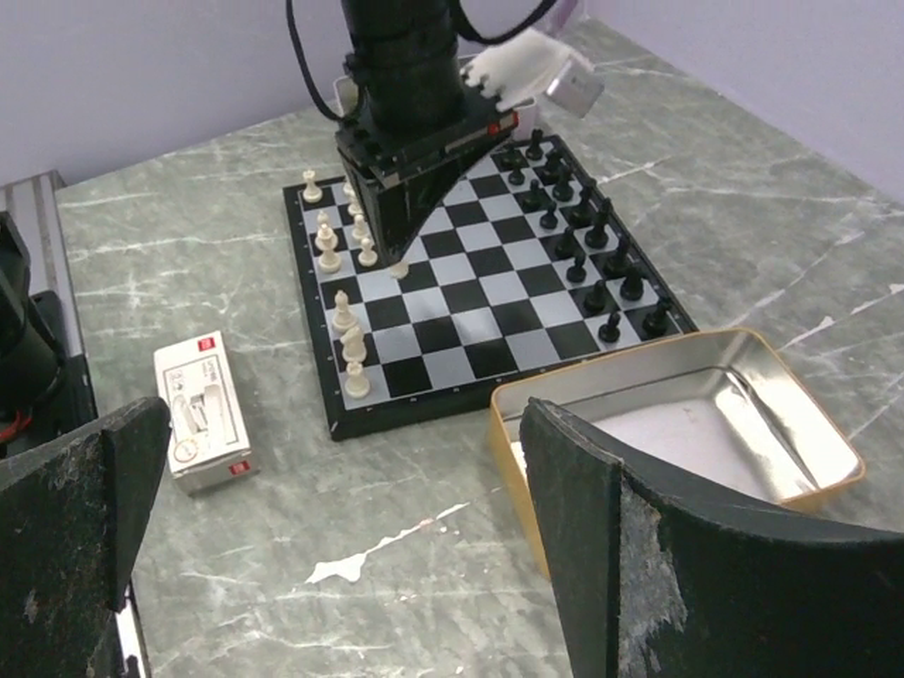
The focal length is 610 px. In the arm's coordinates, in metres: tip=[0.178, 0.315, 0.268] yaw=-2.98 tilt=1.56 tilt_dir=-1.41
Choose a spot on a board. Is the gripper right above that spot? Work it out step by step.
Board: at (478, 324)
Where the gripper would land: (389, 659)
Error right in the image ≈ 0.075 m
Error up in the image ≈ 0.229 m
Image right, in the arm's axes = (cos(yaw), sin(yaw)) = (cos(-2.98), sin(-2.98)) = (-0.987, -0.161)
Image up, in the arm's axes = (-sin(yaw), cos(yaw)) = (0.161, -0.987)
Move = error right * image right + error up * image up = 0.075 * (-0.987, -0.161) + 0.229 * (0.161, -0.987) = (-0.037, -0.238) m
New position = tip + move = (0.178, 0.315) + (-0.037, -0.238) = (0.141, 0.077) m
Distance to move = sqrt((-0.037)^2 + (-0.238)^2) = 0.241 m
Lined up (within 0.02 m)? 0.241 >= 0.02, so no
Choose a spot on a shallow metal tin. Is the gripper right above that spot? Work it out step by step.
Shallow metal tin: at (694, 396)
Where the gripper would land: (389, 659)
Error right in the image ≈ 0.220 m
Error up in the image ≈ 0.164 m
Image right, in the arm's axes = (cos(yaw), sin(yaw)) = (cos(-2.98), sin(-2.98)) = (-0.987, -0.161)
Image up, in the arm's axes = (-sin(yaw), cos(yaw)) = (0.161, -0.987)
Move = error right * image right + error up * image up = 0.220 * (-0.987, -0.161) + 0.164 * (0.161, -0.987) = (-0.191, -0.197) m
New position = tip + move = (0.178, 0.315) + (-0.191, -0.197) = (-0.013, 0.118) m
Distance to move = sqrt((-0.191)^2 + (-0.197)^2) = 0.274 m
Lined up (within 0.02 m)? 0.274 >= 0.02, so no
